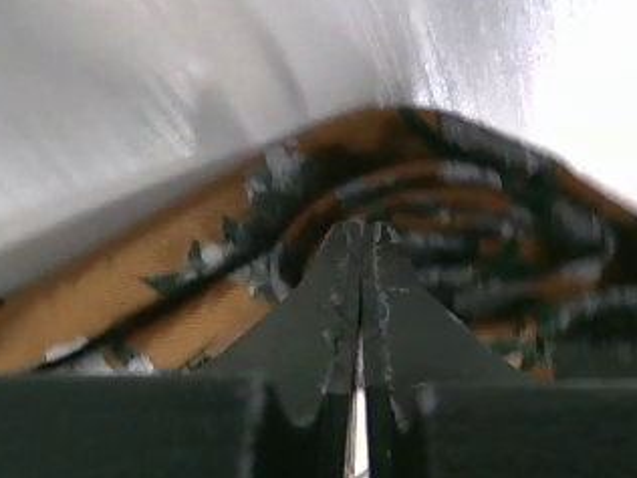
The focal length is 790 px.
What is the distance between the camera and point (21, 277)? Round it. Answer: Close to 0.17 m.
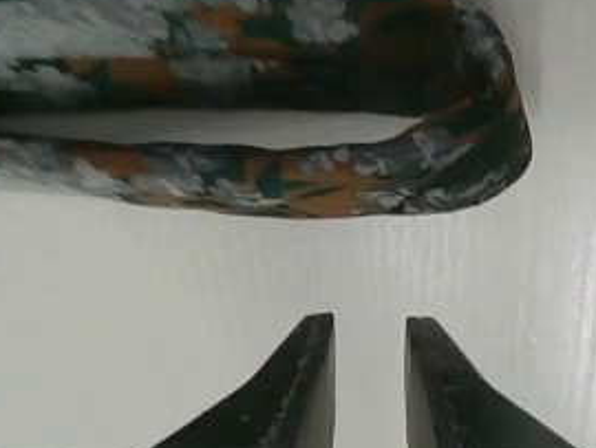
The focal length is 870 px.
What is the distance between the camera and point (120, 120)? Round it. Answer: Close to 0.21 m.
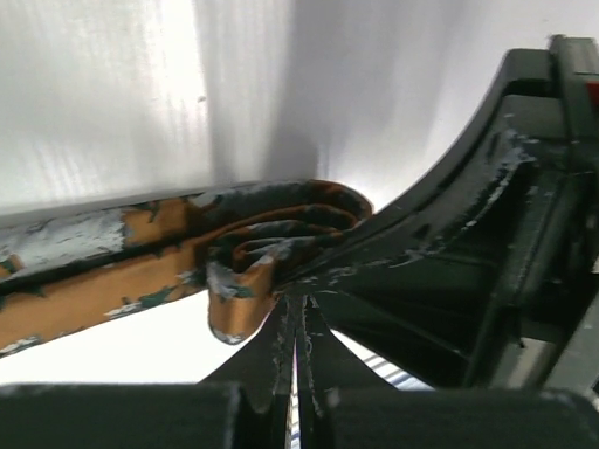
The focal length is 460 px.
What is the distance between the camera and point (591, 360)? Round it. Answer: Close to 0.10 m.
